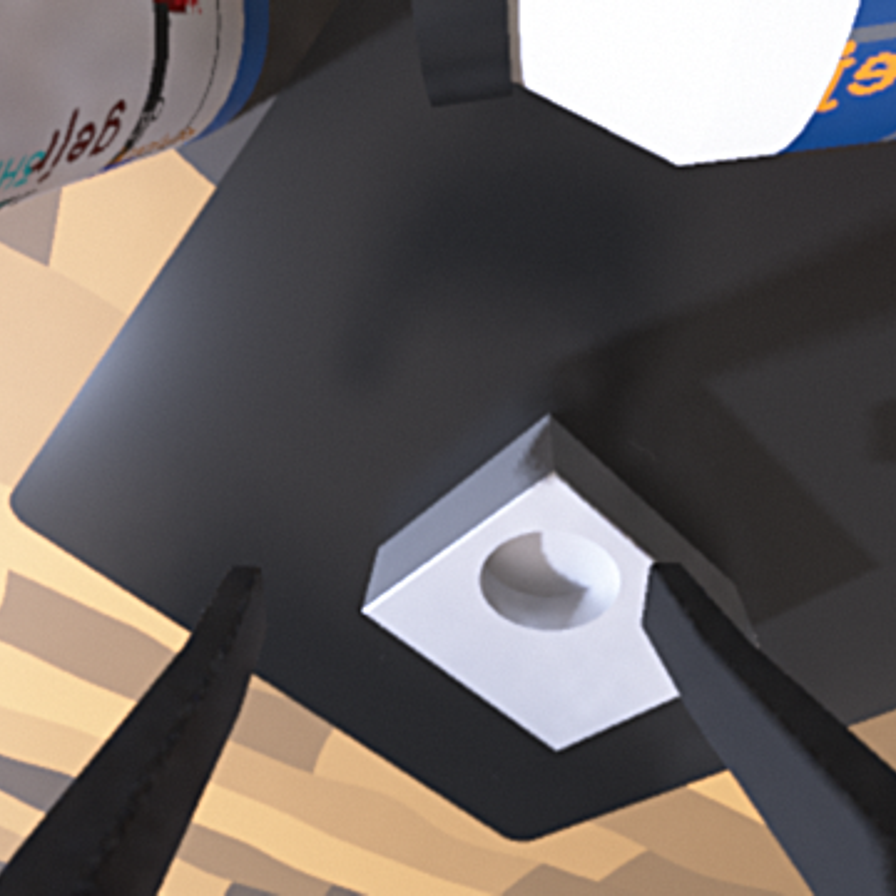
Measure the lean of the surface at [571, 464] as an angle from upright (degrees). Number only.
0

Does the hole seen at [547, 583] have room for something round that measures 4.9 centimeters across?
Nope

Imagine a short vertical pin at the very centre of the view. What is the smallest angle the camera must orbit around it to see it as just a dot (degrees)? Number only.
33

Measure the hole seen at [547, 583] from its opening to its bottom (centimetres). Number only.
1.3

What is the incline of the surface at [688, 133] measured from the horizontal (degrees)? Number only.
60

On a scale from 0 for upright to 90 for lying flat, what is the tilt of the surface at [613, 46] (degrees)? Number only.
49

